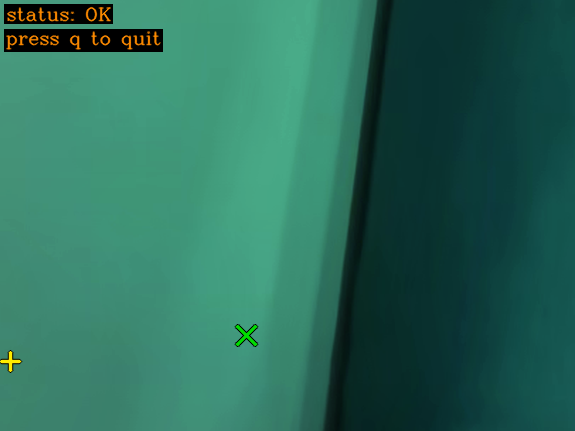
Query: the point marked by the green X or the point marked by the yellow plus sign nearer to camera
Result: the point marked by the yellow plus sign
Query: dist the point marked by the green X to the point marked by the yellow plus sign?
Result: around 5.8 cm
